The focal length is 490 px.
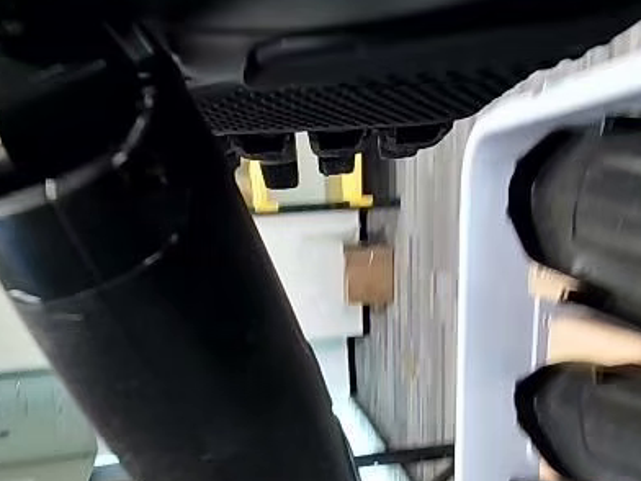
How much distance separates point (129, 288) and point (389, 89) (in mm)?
41

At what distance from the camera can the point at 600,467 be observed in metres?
0.467

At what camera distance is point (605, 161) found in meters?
0.423

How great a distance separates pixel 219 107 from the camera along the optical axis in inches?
2.81

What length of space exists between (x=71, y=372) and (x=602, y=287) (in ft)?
1.454

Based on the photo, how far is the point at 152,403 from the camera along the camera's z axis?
0.061 meters

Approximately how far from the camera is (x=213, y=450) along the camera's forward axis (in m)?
0.065

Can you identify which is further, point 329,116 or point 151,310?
point 329,116

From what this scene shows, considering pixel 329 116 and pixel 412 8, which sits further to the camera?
pixel 329 116

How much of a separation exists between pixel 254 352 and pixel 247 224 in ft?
0.056

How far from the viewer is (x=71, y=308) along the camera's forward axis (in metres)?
0.054

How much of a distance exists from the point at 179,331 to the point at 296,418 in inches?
0.98

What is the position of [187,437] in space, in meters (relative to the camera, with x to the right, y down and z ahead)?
(-0.018, 0.027, 0.064)

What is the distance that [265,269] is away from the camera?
0.223 feet

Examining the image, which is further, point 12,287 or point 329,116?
point 329,116

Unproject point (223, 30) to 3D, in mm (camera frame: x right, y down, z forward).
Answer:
(-10, -21, 53)

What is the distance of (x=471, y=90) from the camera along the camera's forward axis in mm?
70

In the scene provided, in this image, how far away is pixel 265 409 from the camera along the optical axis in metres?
0.067

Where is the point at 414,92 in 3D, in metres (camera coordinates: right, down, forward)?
(0.012, -0.019, 0.070)

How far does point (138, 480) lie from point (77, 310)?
3.2cm
